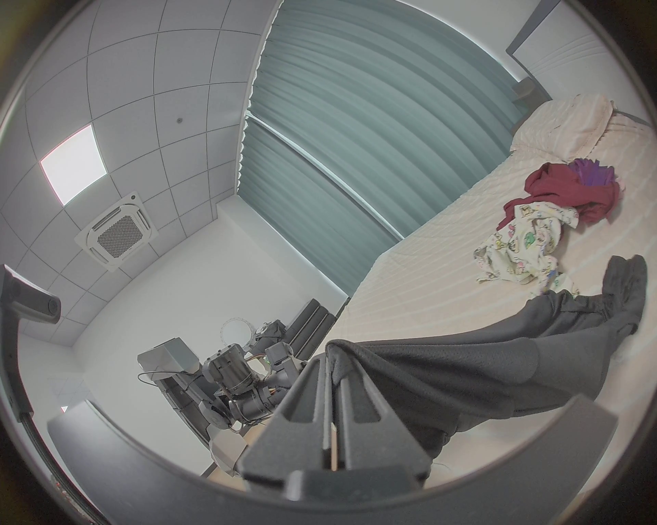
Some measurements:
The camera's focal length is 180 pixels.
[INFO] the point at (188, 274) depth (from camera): 8.1 ft
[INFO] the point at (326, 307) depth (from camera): 9.5 ft
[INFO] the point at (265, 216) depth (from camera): 9.9 ft
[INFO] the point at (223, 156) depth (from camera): 7.1 ft
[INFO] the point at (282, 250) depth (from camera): 9.8 ft
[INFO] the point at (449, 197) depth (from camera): 4.4 ft
